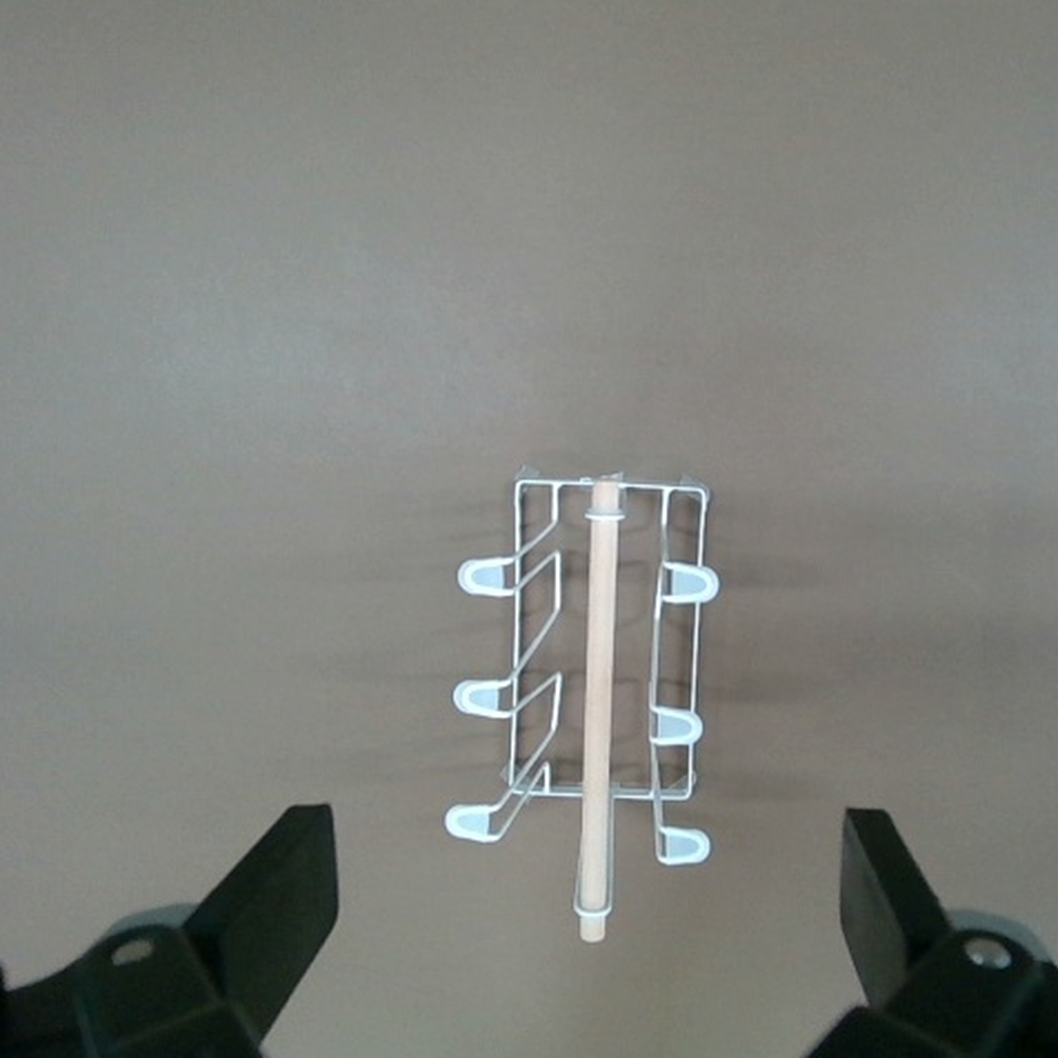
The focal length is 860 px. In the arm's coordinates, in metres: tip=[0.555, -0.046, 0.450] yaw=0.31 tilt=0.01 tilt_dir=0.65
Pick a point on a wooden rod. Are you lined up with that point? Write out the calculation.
Wooden rod: at (594, 881)
Going straight down, the gripper lands at: (619, 608)
Gap right in the image: about -0.016 m
Gap up in the image: about -0.147 m
Image right, in the arm's axes = (cos(yaw), sin(yaw)) = (cos(0.31), sin(0.31)) = (0.952, 0.305)
Image up, in the arm's axes = (-sin(yaw), cos(yaw)) = (-0.305, 0.952)
Move = gap right * image right + gap up * image up = -0.016 * (0.952, 0.305) + (-0.147) * (-0.305, 0.952) = (0.030, -0.145) m
New position = tip + move = (0.555, -0.046) + (0.030, -0.145) = (0.585, -0.191) m
Distance to move = sqrt(0.030^2 + (-0.145)^2) = 0.148 m
Lined up (within 0.02 m)? 0.148 >= 0.02, so no
